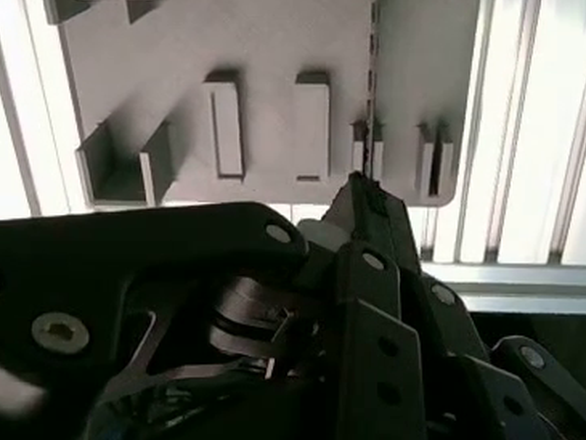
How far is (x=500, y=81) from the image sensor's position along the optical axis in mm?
335

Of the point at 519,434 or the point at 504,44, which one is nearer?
the point at 519,434

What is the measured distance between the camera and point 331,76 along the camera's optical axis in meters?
0.335

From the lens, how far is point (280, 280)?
11.4 cm

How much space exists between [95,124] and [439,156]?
0.619 feet

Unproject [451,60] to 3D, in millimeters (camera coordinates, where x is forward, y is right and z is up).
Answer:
(326, 81, 81)

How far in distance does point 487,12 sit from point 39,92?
242mm

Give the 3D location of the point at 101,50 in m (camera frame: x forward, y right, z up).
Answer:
(0.340, -0.099, 0.087)

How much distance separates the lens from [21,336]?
0.074m

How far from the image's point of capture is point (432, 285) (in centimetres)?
13.0

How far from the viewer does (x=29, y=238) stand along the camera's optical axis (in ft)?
0.289

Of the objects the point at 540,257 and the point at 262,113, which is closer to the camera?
the point at 262,113

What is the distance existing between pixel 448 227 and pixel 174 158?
16.5 centimetres

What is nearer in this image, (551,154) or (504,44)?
(504,44)

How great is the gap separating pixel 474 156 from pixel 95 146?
20.6cm

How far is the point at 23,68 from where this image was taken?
355 millimetres

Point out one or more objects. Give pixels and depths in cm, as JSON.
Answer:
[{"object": "grey tray", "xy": [280, 12], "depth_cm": 32.2}]

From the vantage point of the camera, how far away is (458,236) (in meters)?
0.384
